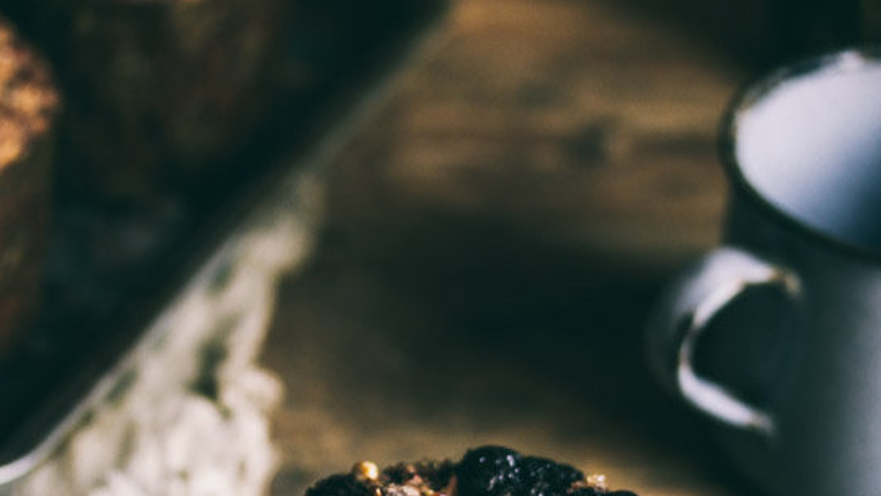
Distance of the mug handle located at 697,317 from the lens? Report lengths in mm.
460 millimetres
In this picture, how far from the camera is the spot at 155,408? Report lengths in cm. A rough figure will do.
51 centimetres
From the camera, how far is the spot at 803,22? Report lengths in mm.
588 millimetres
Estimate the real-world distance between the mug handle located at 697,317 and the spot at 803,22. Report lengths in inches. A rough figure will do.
6 inches
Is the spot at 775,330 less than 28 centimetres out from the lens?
no
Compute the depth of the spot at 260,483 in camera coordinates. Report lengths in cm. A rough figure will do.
50 centimetres
